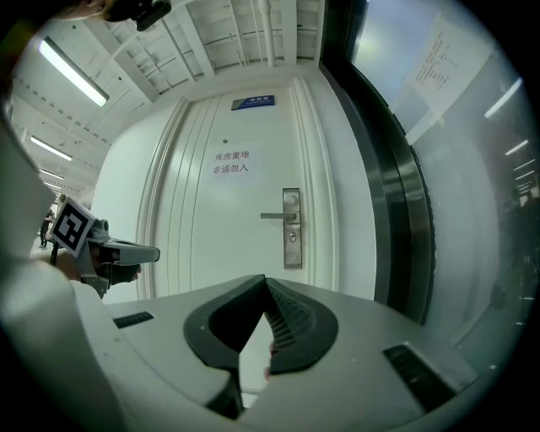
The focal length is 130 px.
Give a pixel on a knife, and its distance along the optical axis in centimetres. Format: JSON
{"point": null, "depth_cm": null}

At which pixel can you see the lock plate, and how far away, in centimetres? Format: JSON
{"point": [290, 227], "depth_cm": 50.8}

Where in the image do you see the lever handle, and how far from the camera (in centimetres)? Format: JSON
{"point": [275, 215], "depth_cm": 46.1}

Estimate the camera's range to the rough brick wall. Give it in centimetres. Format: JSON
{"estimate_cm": null}

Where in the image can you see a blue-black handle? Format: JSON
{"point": null}

